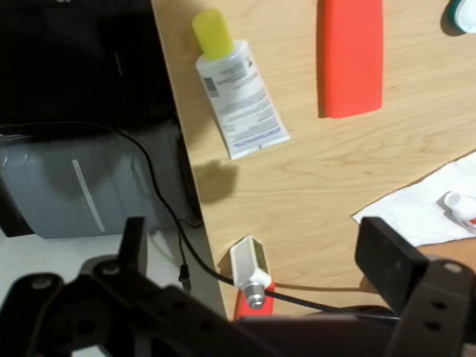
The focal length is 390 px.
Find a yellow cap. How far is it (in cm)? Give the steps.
Pixel: (210, 28)
Edges: (198, 40), (227, 28)
Size in pixels = sqrt((227 - 198)**2 + (40 - 28)**2) = 31 px
True size ~ 2.1 cm
Distance from the camera = focal length * true size / size in pixels = 390 * 2.1 / 31 = 26.4 cm
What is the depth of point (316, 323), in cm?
9.6
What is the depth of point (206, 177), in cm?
36.8
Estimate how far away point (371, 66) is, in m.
0.295
